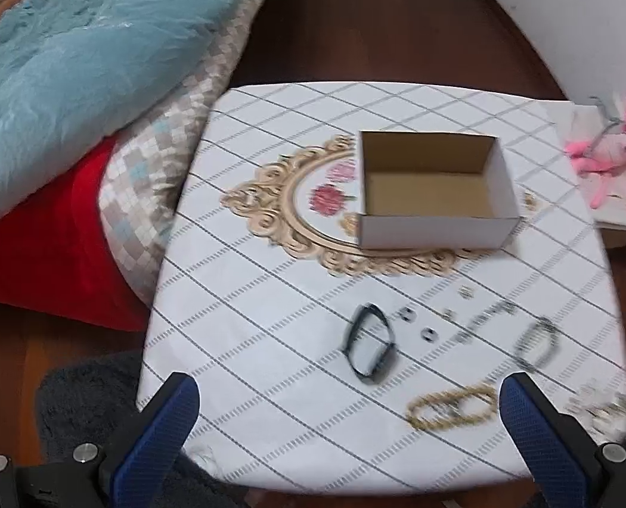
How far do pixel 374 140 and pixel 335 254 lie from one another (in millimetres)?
140

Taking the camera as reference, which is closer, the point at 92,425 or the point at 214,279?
the point at 92,425

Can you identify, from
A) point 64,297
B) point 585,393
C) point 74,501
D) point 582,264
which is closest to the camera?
point 74,501

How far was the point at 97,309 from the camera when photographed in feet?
1.801

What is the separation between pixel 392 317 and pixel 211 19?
58.4 centimetres

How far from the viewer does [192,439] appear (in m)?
0.322

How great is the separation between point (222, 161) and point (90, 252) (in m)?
0.228

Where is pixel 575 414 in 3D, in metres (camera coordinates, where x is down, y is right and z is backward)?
(0.172, 0.277, -0.289)

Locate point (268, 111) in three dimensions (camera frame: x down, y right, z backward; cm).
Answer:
(-21.5, -7.0, -52.0)

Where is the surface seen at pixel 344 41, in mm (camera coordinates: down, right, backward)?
(-875, 112, -1318)

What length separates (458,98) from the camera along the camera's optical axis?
508 mm

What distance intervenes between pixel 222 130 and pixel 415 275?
344 mm

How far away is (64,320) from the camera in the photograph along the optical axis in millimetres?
854

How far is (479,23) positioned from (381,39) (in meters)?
0.570

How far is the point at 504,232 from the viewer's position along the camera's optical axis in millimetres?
355

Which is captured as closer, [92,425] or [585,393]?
[92,425]

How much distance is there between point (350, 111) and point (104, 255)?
0.406 m

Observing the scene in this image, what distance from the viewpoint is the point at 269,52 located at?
4.309 feet

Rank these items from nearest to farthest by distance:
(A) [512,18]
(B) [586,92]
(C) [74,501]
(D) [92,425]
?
(C) [74,501]
(D) [92,425]
(B) [586,92]
(A) [512,18]

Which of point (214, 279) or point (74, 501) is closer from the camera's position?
point (74, 501)

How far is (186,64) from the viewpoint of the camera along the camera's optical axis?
1.744ft

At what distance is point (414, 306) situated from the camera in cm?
36.7

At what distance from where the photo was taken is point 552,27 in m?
0.977
